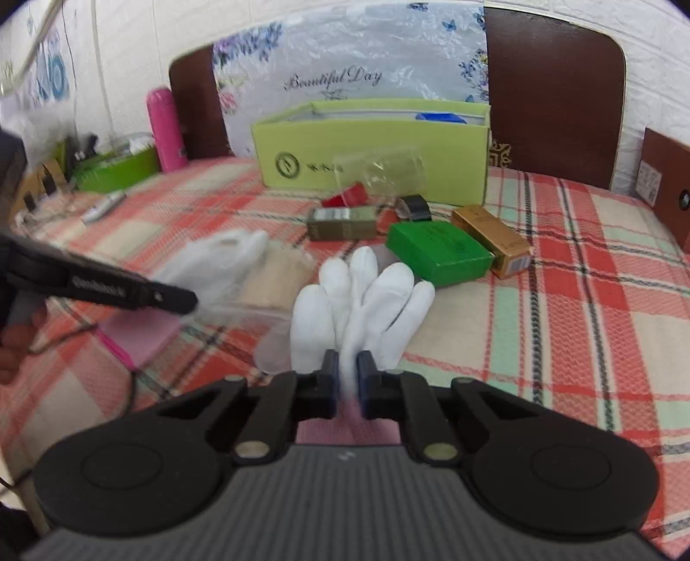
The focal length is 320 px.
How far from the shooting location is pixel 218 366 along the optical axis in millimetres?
185

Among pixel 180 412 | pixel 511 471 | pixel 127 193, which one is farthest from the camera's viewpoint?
pixel 127 193

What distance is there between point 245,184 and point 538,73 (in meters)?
0.445

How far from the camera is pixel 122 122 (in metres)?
0.700

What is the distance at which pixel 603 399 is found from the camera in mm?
133

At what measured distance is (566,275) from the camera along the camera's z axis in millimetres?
218

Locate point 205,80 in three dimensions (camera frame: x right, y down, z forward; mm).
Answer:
(-283, -400, 513)

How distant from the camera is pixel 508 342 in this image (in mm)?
180

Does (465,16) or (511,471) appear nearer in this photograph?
(511,471)

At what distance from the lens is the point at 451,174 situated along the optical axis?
0.969 ft

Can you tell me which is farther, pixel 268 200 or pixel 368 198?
pixel 268 200

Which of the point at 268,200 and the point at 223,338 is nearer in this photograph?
the point at 223,338

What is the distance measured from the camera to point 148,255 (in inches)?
12.33

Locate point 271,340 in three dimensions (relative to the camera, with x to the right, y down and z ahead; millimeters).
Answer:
(-46, 38, 194)

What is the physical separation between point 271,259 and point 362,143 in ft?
0.539

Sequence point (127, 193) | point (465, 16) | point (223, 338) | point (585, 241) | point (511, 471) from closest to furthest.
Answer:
1. point (511, 471)
2. point (223, 338)
3. point (585, 241)
4. point (465, 16)
5. point (127, 193)

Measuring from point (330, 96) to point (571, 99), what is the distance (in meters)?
0.368

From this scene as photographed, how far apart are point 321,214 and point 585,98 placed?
1.311 ft

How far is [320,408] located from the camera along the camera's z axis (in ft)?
0.290

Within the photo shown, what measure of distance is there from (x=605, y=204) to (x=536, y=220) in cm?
12.8

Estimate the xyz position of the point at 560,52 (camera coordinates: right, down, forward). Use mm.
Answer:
(288, -304, 274)

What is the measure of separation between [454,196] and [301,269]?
180 mm

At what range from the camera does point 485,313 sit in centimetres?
20.2
